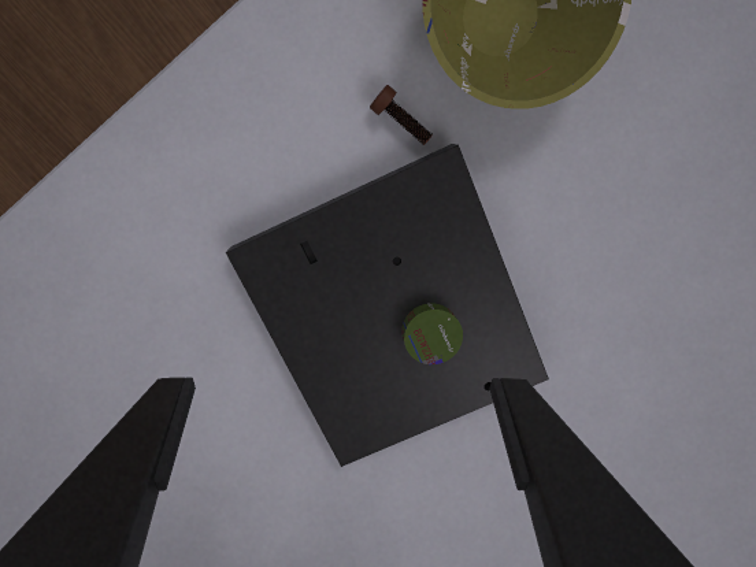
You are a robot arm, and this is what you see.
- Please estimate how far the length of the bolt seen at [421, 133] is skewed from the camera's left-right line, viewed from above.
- 40°
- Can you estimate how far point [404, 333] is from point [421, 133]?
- 10.8 centimetres
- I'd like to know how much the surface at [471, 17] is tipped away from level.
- 0°
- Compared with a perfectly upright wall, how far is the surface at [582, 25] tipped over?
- 33°
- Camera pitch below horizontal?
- 73°
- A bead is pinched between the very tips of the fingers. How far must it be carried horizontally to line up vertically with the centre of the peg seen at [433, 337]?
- 7.1 centimetres
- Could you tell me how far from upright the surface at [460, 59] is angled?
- 34°
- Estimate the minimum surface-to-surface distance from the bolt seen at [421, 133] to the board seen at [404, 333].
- 0.7 centimetres
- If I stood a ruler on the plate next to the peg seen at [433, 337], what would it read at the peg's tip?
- 1.1 centimetres
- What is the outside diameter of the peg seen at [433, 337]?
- 3.3 centimetres
